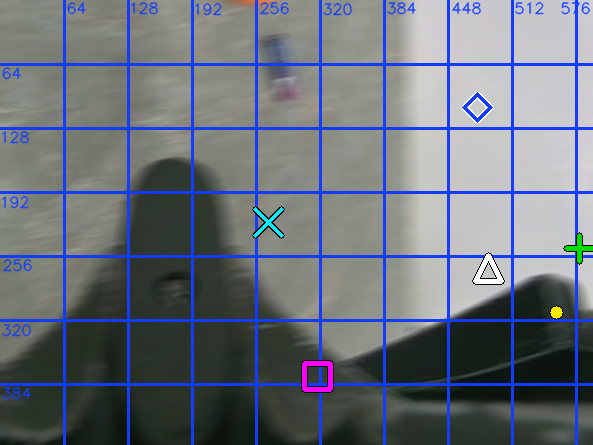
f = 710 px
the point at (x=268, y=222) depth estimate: 17.7 inches
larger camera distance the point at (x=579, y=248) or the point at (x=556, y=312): the point at (x=579, y=248)
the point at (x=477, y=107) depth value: 29.3 inches
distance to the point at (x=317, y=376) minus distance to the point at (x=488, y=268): -27.4 inches
